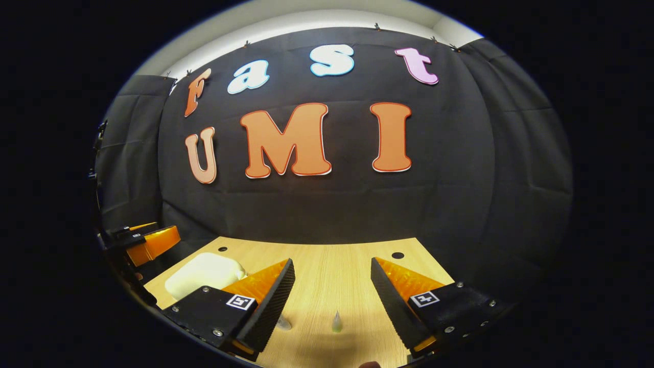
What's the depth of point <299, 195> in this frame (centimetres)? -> around 67 centimeters
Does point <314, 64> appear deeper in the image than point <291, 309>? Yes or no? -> yes
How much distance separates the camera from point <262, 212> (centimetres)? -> around 72 centimeters
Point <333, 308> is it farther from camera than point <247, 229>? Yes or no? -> no
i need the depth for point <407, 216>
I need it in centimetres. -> around 67 centimeters
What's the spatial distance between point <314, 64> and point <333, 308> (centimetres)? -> around 96 centimeters
